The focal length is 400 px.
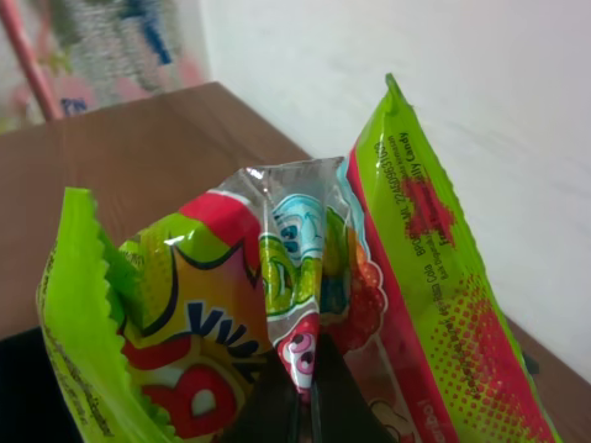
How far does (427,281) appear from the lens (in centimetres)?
9.1

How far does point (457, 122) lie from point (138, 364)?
415 mm

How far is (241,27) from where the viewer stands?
0.835 m

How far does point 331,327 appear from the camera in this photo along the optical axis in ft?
0.331

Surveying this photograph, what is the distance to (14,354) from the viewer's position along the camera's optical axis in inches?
12.53

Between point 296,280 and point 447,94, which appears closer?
point 296,280

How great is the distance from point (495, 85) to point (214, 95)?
0.662m

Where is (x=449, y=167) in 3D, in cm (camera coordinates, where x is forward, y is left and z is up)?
(45.1, -17.5, 6.2)

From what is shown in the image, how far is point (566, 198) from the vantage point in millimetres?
344

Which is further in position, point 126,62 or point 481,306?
point 126,62

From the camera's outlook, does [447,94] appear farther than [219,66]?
No

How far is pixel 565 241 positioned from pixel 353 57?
34.7 cm

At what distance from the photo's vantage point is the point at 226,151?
70.1 cm

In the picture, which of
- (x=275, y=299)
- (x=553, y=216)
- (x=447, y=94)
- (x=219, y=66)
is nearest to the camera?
(x=275, y=299)

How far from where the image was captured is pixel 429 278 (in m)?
0.091

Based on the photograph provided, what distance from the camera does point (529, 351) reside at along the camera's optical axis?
382mm

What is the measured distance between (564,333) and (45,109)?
117.1cm

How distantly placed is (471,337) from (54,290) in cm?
9.1

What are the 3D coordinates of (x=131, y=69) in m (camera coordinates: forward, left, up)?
(1.066, 0.438, 0.406)

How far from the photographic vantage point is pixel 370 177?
94mm

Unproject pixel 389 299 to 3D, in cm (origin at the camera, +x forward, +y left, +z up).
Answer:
(9.3, -2.2, -1.8)

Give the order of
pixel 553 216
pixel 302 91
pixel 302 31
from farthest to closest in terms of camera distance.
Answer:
pixel 302 91 → pixel 302 31 → pixel 553 216

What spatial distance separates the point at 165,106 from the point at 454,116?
637 millimetres
